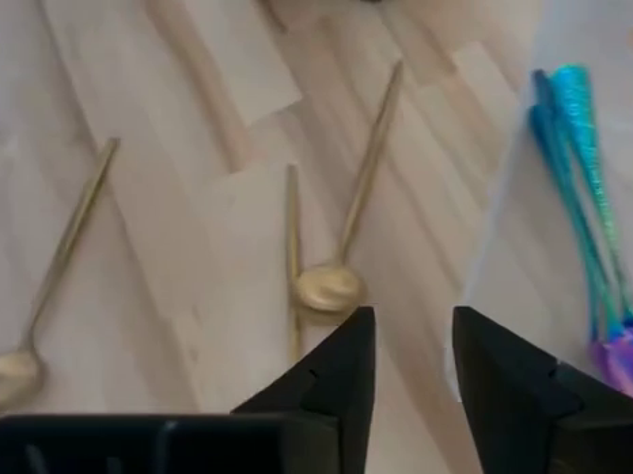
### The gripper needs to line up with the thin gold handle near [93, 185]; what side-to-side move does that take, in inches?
Left: 7.6 inches.

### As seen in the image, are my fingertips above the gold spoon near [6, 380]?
Yes.

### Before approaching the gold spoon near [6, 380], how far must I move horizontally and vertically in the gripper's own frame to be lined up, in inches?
Left: 8.5 inches / down: 3.8 inches.

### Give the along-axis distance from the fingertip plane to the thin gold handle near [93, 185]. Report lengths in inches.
7.0 inches.

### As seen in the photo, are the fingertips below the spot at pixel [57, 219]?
Yes.

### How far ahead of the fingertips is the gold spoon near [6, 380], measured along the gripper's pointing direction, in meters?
0.102 meters.

